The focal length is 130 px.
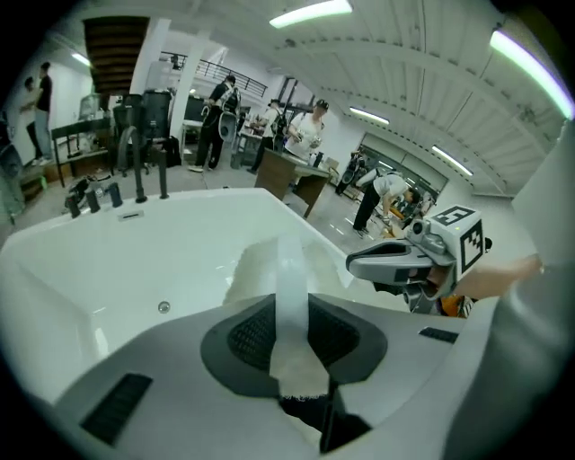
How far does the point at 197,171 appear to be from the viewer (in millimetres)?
1952

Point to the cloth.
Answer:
(252, 274)

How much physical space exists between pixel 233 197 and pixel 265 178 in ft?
2.55

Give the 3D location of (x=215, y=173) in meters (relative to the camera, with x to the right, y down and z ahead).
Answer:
(-1.266, -0.999, 2.125)

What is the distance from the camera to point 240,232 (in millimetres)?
818

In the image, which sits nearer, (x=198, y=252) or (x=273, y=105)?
(x=198, y=252)

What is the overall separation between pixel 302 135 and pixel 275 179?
917 millimetres

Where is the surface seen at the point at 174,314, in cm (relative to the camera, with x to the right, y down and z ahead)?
(-54.0, 40.6, 47.8)

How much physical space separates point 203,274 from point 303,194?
1627mm

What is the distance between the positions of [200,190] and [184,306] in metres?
0.58

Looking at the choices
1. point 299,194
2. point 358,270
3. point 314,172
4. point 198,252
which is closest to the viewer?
point 358,270

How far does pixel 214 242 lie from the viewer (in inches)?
27.91

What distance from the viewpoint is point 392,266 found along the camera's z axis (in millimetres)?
120

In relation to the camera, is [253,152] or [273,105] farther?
[253,152]

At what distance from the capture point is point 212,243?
0.70 meters

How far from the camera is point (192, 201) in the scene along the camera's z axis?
0.53 metres

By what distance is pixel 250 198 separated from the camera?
752 millimetres

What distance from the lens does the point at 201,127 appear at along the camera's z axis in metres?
1.67
